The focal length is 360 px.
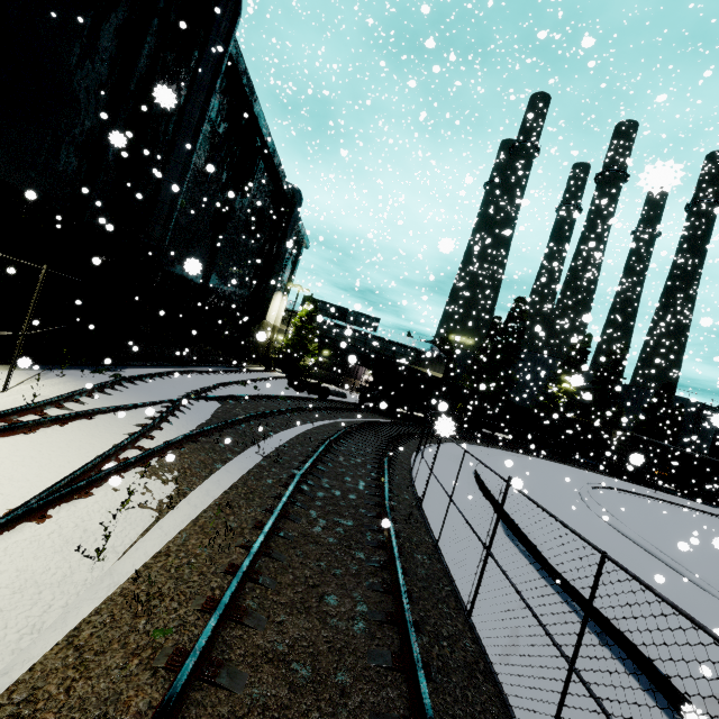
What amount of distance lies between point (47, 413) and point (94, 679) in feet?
21.5

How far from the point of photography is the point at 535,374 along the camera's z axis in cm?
5388

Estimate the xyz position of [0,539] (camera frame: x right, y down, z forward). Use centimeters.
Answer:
(-377, 189, 378)

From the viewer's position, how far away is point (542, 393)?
5009 centimetres

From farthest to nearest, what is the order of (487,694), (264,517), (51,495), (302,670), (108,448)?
(108,448) → (264,517) → (51,495) → (487,694) → (302,670)

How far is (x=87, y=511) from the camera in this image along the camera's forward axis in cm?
475

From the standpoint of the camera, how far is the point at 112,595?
12.3ft

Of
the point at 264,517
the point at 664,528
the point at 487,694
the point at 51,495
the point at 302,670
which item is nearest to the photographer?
the point at 302,670

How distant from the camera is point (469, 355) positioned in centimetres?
7400

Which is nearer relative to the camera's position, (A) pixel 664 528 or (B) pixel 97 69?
(B) pixel 97 69

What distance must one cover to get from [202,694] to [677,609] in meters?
3.63

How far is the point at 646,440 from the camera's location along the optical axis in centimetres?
3809

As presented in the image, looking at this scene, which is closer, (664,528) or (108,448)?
(108,448)

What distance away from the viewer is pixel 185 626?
3492 mm

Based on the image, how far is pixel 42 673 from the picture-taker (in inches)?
110

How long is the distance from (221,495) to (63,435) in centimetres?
323

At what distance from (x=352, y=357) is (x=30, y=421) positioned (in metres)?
5.95

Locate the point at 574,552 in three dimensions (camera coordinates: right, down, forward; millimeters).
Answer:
(5610, 5024, 9375)

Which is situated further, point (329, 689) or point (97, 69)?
point (97, 69)

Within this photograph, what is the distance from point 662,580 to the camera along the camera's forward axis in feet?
21.8

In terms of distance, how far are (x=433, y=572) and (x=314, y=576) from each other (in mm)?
2353

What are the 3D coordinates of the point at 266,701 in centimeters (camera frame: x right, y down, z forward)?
(-78, 289, 303)

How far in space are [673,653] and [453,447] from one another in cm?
1757
